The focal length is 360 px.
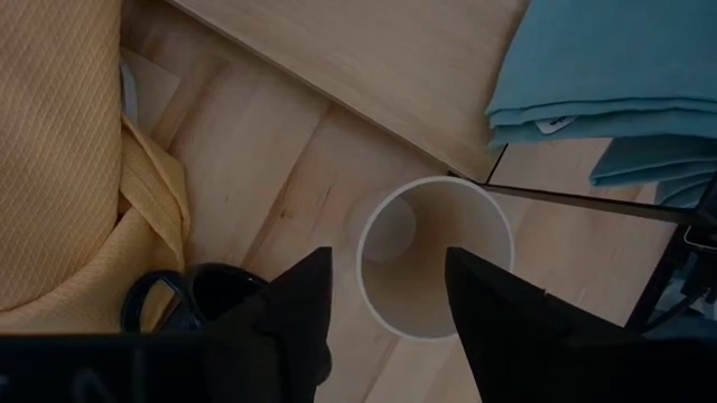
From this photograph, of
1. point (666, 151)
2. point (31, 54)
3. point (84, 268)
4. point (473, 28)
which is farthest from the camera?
point (473, 28)

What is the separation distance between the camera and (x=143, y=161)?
21.7 centimetres

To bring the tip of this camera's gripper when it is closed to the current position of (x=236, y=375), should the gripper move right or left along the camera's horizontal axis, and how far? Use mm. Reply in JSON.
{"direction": "left", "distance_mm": 25}

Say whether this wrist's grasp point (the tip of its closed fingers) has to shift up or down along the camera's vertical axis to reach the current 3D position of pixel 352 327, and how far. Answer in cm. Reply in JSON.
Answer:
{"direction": "down", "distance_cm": 7.7}

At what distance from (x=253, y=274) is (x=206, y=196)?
6.4 centimetres

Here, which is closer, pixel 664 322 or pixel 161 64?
pixel 161 64

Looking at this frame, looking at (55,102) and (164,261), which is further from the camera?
(164,261)

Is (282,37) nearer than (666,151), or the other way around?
(666,151)

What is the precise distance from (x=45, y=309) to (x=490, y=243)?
0.773 ft

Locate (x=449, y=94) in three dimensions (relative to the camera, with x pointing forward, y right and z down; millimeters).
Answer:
(235, 57, -72)

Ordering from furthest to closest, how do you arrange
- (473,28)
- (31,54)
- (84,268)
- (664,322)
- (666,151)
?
(664,322), (473,28), (84,268), (31,54), (666,151)

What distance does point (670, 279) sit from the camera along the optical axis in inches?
13.17

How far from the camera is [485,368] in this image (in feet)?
0.27

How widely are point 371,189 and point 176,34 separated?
0.554ft

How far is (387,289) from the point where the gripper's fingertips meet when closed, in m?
0.13

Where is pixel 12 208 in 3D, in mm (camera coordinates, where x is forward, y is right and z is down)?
(181, -176, 2)

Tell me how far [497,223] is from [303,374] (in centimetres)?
14.0

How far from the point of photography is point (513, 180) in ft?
0.96

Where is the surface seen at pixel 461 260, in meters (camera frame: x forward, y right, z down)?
(0.094, 0.026, 0.014)

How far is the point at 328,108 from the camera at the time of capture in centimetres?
26.2

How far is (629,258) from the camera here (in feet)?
1.09

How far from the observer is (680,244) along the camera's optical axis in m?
0.33

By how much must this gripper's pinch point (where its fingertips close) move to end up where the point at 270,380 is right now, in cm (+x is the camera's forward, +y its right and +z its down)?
(-5.5, -2.4, 0.7)

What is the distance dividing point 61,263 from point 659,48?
0.994ft

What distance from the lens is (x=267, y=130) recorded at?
0.26 metres

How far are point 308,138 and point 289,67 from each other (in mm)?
59

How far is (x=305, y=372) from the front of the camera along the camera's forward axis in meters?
0.08
